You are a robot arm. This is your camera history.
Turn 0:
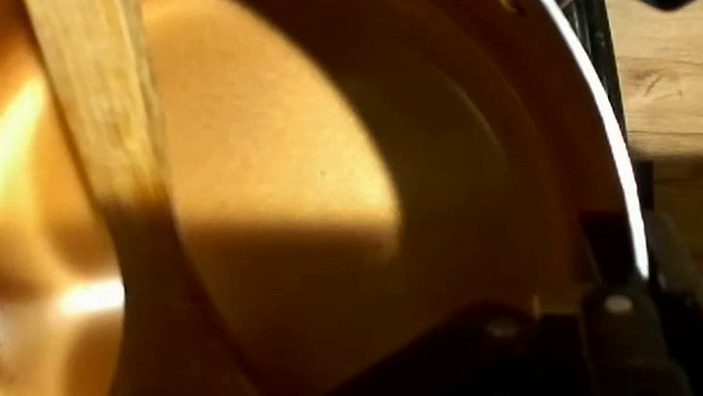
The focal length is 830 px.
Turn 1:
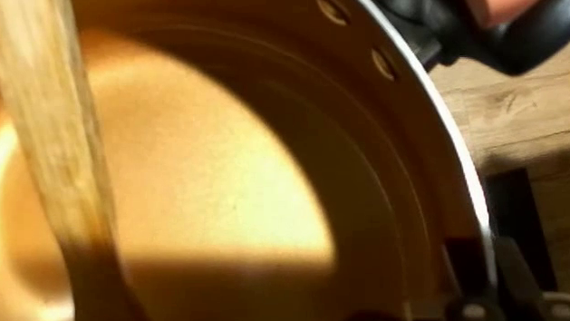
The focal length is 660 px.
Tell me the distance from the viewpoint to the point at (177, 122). 213 millimeters
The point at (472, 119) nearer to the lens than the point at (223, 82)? No
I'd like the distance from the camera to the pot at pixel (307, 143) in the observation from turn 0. 210 millimeters
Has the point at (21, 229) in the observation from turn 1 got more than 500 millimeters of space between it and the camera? No
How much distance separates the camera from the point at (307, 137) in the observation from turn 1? 205 millimeters
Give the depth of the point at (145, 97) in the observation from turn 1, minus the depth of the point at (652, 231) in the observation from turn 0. 64 millimeters
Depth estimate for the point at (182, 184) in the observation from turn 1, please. 212 millimeters
